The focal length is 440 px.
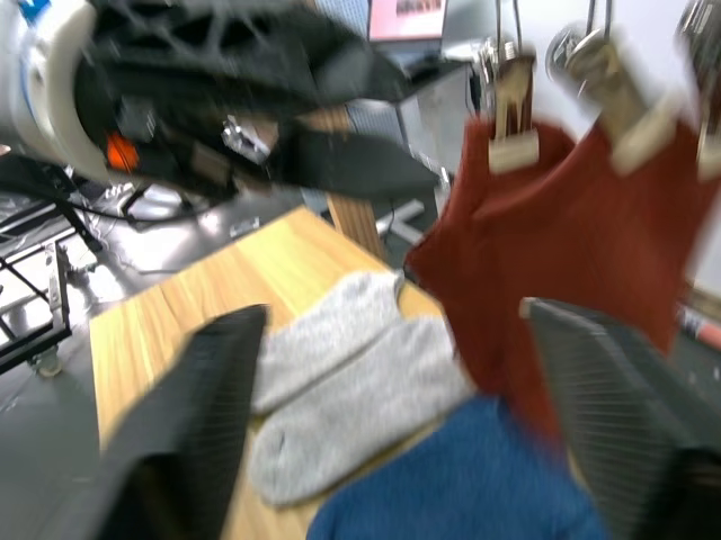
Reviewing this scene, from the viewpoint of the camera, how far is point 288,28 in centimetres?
9.4

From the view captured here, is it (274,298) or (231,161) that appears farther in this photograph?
(274,298)

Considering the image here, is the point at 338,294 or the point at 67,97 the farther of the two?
the point at 338,294

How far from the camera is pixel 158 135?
135 mm

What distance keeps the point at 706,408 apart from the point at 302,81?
0.300 ft

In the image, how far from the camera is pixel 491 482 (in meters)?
0.258

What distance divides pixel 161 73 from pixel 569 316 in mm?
109

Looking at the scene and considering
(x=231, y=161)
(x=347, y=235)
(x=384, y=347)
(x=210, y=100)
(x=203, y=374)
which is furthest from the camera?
(x=347, y=235)

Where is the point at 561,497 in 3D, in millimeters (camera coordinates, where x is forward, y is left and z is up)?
(242, -112, -129)

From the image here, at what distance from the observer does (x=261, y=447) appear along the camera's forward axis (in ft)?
1.017

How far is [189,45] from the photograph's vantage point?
4.11 inches

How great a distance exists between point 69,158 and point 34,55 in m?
0.032

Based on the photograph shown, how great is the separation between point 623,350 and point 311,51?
84 millimetres

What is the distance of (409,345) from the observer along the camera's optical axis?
35.4cm

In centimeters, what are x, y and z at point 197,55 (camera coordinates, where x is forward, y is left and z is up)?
(10.1, 3.8, 4.9)

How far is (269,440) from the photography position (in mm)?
312

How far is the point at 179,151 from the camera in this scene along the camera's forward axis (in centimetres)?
14.3

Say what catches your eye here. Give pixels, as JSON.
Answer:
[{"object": "red socks", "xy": [562, 248]}, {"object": "clips", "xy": [513, 79]}]
